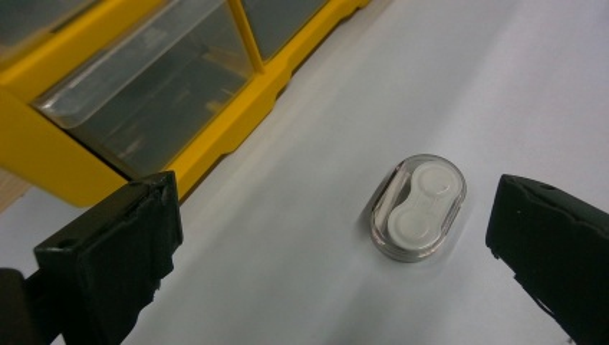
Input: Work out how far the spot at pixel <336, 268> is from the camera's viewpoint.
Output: 0.175 m.
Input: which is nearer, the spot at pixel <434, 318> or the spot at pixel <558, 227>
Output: The spot at pixel <558, 227>.
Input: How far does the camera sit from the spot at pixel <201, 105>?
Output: 0.202 m.
